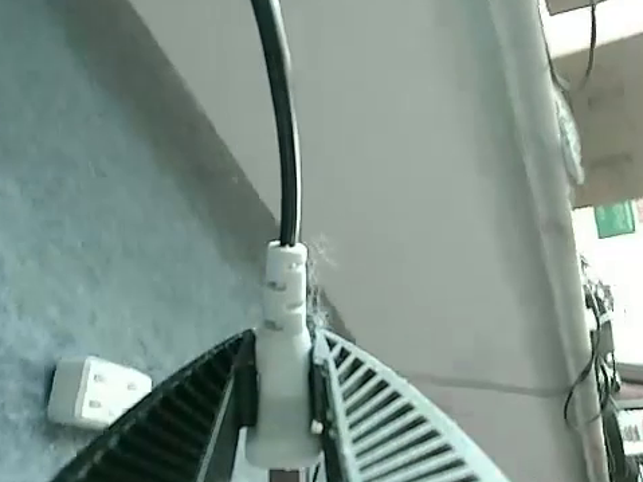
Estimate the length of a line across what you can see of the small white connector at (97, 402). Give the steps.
True span ≈ 3.1 cm
Endpoints: (93, 428), (106, 361)
Span in the image = √((106 - 93)² + (428 - 361)²) = 68 px
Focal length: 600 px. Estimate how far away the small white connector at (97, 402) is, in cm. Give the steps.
Distance from the camera = focal length · true span / span in the image = 600 · 3.1 / 68 = 27.4 cm
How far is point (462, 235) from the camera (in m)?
0.605
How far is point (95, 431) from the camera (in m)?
0.297
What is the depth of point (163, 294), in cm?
38.4
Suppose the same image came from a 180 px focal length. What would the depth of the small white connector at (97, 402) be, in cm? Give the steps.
Distance from the camera = focal length · true span / span in the image = 180 · 3.1 / 68 = 8.2 cm
